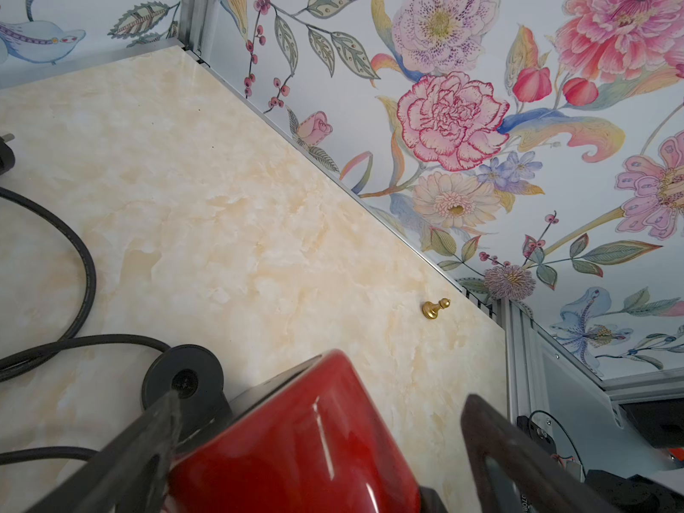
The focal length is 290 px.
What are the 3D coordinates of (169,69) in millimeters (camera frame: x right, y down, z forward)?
(-248, -252, 391)

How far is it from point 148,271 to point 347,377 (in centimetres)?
24.3

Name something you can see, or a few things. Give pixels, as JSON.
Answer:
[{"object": "black power cord", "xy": [86, 266]}]

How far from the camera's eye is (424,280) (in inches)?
18.97

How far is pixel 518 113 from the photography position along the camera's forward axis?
1.334ft

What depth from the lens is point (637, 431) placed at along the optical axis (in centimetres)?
62.4

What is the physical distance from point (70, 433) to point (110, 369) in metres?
0.04

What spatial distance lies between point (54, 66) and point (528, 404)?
78.3 centimetres

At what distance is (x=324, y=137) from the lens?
0.52 meters

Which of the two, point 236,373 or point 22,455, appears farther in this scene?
point 236,373

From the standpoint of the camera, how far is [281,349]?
0.30 metres

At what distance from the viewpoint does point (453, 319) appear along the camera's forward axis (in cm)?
47.7

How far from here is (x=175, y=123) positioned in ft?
1.16

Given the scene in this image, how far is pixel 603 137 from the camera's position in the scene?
1.291ft

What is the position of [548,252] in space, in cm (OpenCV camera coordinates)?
(34.9, -0.8, 51.4)

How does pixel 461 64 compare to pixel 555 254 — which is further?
pixel 555 254

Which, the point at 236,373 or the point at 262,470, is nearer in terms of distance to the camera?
the point at 262,470

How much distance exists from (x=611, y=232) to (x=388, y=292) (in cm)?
35.1
